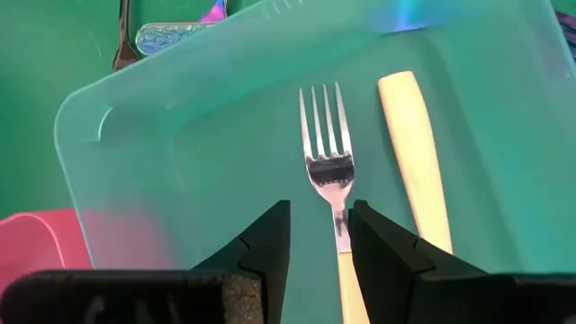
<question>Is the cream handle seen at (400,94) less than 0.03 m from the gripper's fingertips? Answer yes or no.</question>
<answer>no</answer>
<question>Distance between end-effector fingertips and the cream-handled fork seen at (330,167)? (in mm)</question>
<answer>The cream-handled fork seen at (330,167) is 47 mm away.</answer>
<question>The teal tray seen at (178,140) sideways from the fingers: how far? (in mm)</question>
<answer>81 mm to the left, roughly.</answer>
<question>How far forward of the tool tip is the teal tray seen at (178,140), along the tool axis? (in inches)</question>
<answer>About 3 in, forward only.</answer>
